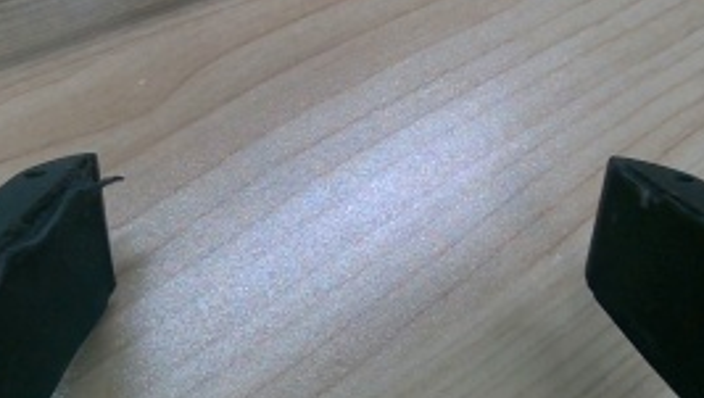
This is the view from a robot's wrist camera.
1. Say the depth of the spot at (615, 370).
Approximately 11.3 centimetres.
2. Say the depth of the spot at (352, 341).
Approximately 10.7 centimetres.
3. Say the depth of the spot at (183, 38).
Approximately 13.2 centimetres.
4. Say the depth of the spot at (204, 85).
Approximately 12.7 centimetres.
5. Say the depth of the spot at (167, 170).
Approximately 11.6 centimetres.
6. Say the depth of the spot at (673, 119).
Approximately 14.5 centimetres.
